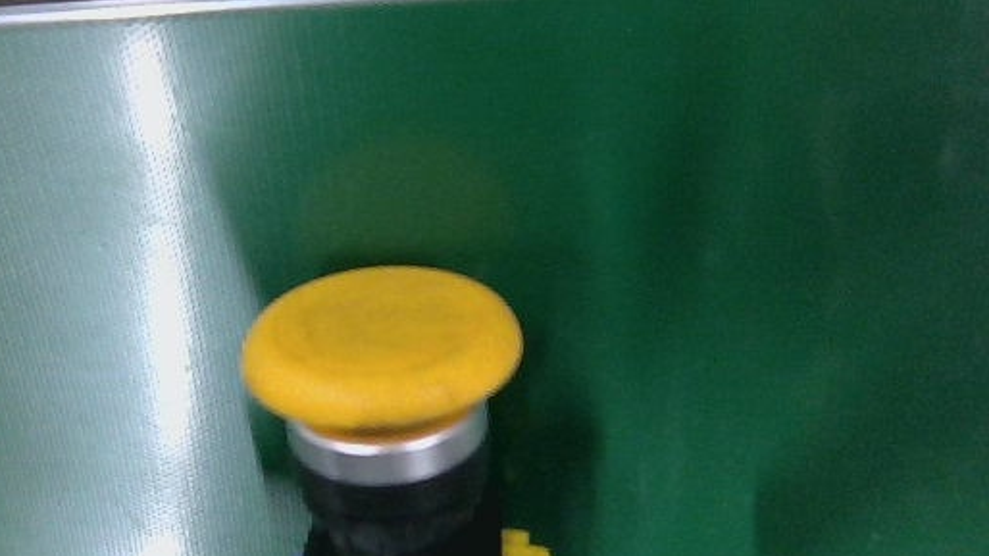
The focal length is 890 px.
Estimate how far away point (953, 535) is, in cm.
14.5
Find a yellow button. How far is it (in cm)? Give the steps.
Position in the image: (385, 347)
Edges: (243, 367), (517, 330)
Apparent size = sqrt((517 - 243)**2 + (367 - 330)**2) = 276 px
Real size ~ 4.0 cm
Distance from the camera = focal length * real size / apparent size = 890 * 4.0 / 276 = 12.9 cm
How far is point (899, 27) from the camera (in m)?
0.118
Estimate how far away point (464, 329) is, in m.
0.127
